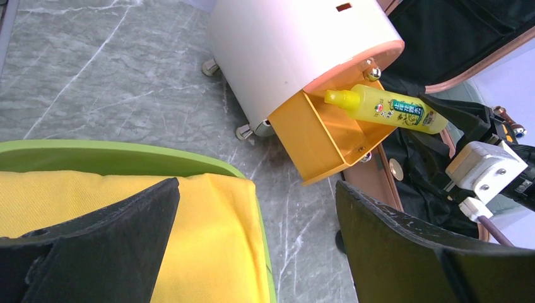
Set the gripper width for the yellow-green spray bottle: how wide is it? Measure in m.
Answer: ~0.04 m.
